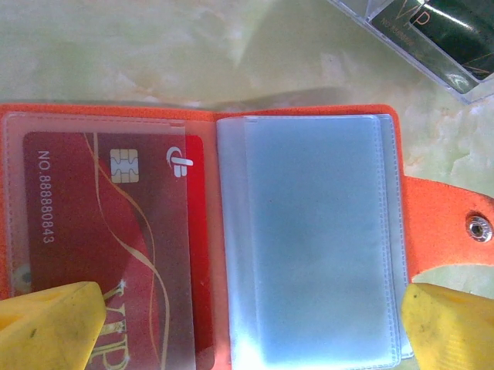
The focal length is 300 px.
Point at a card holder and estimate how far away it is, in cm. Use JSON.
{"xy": [306, 180], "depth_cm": 11.3}
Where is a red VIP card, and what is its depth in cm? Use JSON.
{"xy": [109, 200], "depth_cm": 9.6}
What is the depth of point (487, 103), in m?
0.210
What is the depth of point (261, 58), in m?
0.132
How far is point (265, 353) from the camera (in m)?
0.110
